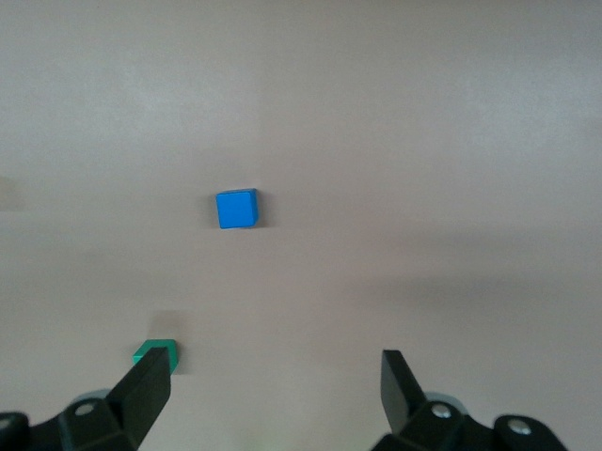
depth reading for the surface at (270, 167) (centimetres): 54
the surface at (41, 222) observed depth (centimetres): 57
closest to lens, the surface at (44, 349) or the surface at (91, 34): surface at (91, 34)
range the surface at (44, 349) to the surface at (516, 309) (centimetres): 79
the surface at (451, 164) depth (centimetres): 54
